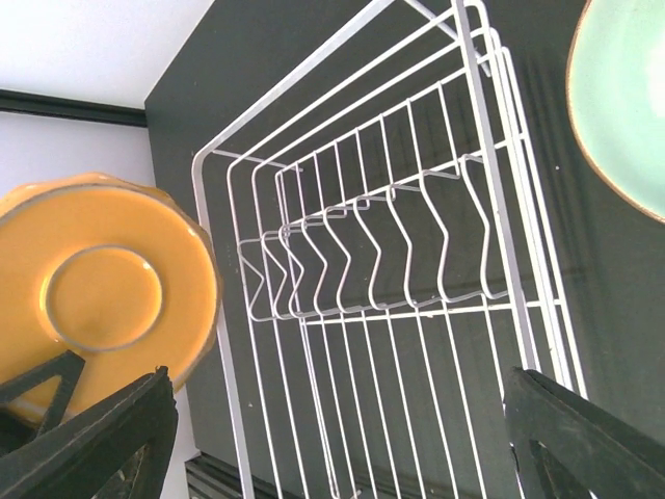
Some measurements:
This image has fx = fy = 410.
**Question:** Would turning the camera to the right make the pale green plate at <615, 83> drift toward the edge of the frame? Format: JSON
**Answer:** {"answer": "no"}

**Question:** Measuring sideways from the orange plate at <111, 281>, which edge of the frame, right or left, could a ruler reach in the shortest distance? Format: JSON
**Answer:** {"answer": "left"}

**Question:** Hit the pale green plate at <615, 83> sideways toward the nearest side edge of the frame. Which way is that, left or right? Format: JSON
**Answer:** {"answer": "right"}

